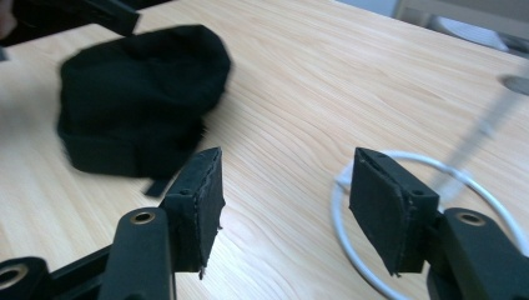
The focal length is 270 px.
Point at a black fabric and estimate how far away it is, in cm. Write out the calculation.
Pixel: (149, 134)
Edges: (61, 101), (218, 101)
Size in pixels = 218 - 61 = 157 px
Physical size ≈ 13.0 cm
Distance from the camera = focal length * physical size / size in pixels = 270 * 13.0 / 157 = 22.4 cm
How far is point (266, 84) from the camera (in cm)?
33.1
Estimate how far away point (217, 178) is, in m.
0.090
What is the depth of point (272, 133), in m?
0.272
